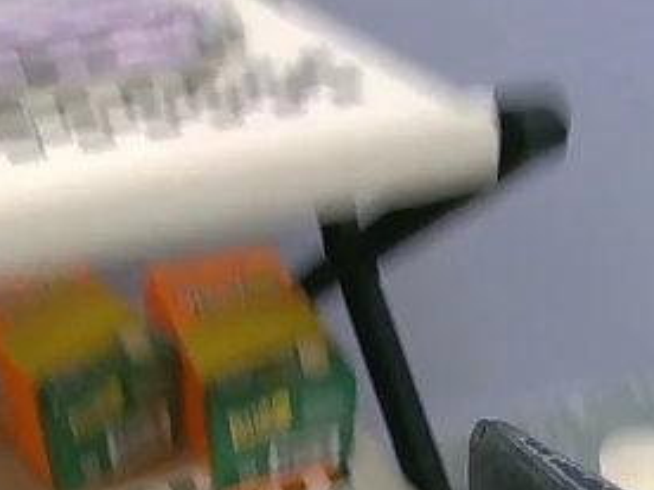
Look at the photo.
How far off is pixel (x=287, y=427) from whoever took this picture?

roughly 43.0 cm

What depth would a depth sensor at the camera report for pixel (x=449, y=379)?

roughly 83.1 cm

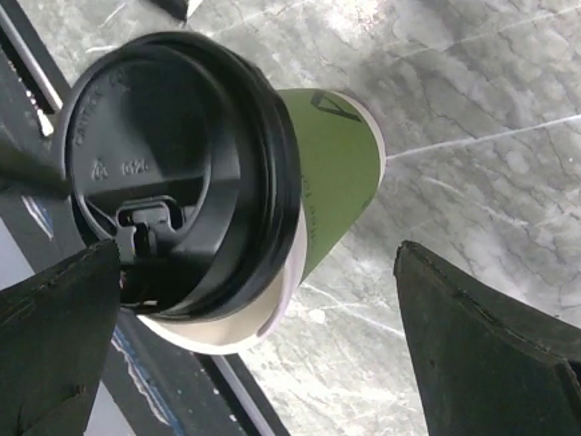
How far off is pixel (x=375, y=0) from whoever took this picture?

roughly 21.9 cm

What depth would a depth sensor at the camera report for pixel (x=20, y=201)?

roughly 40.5 cm

